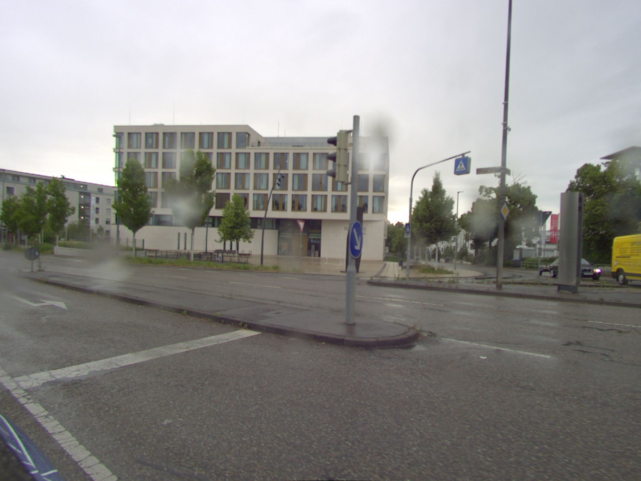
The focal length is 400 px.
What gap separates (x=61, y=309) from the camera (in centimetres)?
903

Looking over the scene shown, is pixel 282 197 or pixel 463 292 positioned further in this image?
pixel 282 197

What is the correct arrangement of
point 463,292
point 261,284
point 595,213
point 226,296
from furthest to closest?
1. point 595,213
2. point 261,284
3. point 463,292
4. point 226,296

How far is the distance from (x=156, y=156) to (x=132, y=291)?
2525 inches

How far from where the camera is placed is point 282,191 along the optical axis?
64.7 metres

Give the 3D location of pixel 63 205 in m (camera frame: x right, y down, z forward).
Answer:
(-25.41, -3.35, 40.47)

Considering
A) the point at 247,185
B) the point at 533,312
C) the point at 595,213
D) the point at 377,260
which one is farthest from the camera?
the point at 247,185

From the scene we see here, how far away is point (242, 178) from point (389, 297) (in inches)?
2308

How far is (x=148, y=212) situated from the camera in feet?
108

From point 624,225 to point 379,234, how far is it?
31.9 m

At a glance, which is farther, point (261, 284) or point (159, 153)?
point (159, 153)

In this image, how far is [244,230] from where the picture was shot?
143 feet

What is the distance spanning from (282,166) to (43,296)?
182 feet

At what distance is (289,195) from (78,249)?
33.8 m

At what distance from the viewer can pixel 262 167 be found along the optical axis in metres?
65.8

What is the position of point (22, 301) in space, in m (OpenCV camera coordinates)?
(-7.45, 1.48, 10.26)

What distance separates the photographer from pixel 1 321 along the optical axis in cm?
779

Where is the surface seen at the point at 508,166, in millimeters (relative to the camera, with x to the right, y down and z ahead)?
(6430, -2464, 13406)

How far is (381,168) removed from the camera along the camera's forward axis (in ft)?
204

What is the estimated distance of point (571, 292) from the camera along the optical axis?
449 inches

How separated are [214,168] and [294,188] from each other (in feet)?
117

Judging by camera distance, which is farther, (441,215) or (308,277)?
(441,215)

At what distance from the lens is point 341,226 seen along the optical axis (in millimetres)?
64520
